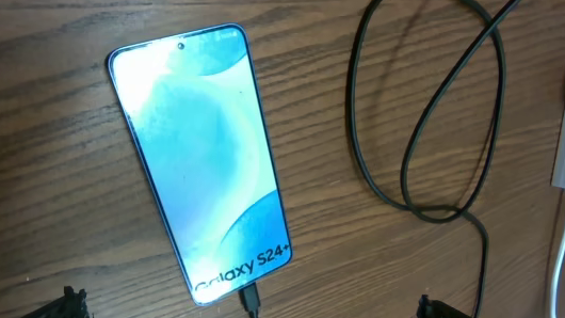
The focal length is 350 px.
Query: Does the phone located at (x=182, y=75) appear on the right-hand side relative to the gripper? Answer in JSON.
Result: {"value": false}
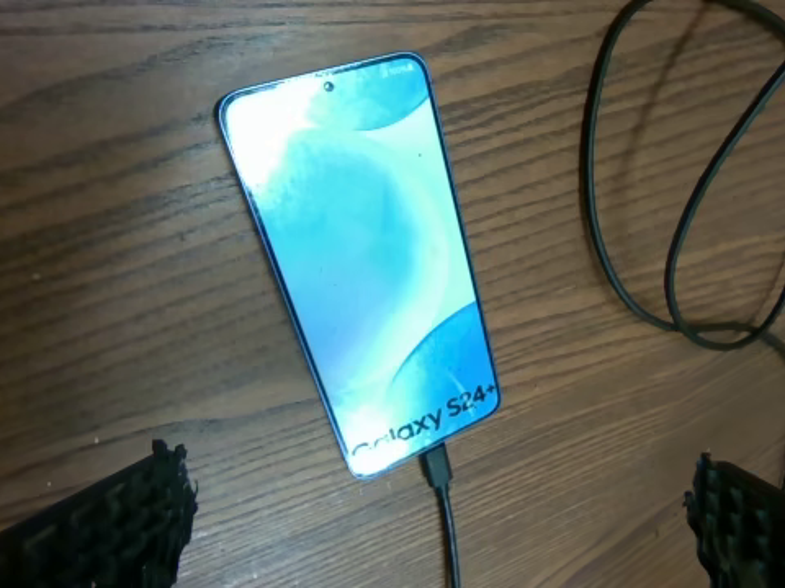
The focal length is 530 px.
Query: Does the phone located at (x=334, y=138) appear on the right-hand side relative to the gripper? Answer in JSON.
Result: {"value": false}
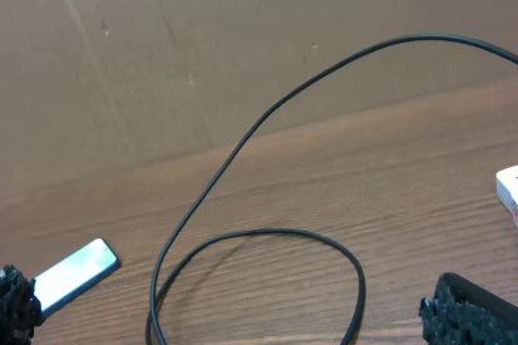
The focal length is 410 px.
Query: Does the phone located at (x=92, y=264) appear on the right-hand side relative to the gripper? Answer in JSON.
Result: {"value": false}
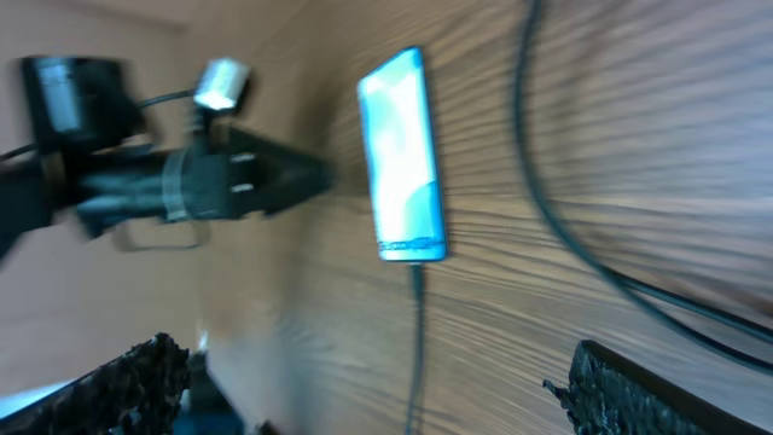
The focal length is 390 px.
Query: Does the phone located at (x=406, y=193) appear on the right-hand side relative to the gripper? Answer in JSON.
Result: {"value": true}
